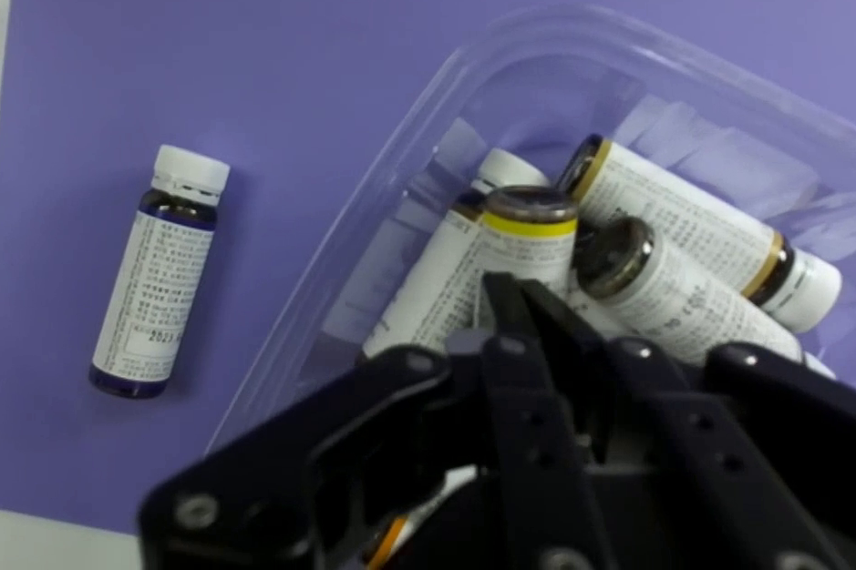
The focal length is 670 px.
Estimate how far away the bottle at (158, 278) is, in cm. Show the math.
Real span: about 7.8 cm
Opposite edges: (122, 396), (196, 154)
Span in the image = sqrt((196 - 122)^2 + (396 - 154)^2) = 253 px
Distance = focal length * real span / span in the image = 670 * 7.8 / 253 = 20.7 cm
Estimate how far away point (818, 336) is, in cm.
20.1
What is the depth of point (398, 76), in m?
0.22
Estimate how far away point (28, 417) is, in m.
0.23
